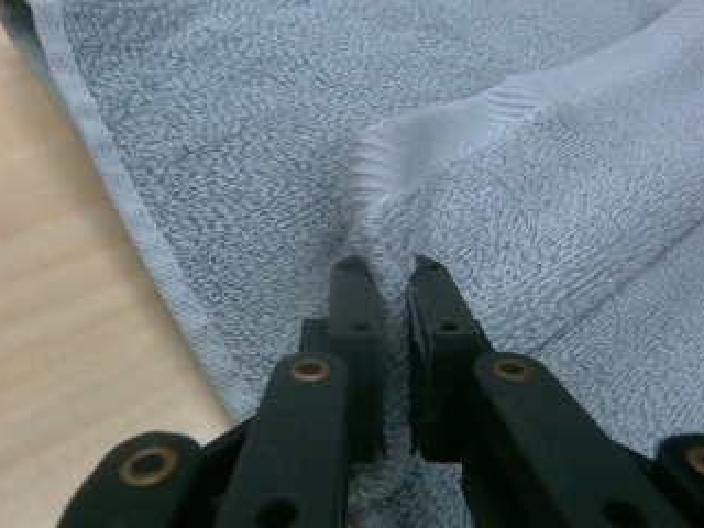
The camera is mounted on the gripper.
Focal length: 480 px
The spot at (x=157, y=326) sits 105 millimetres from the camera.
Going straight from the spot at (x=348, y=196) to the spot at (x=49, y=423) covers 82 millimetres.
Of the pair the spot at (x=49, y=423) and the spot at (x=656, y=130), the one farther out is the spot at (x=656, y=130).
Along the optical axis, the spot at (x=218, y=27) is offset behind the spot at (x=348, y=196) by 48 millimetres.
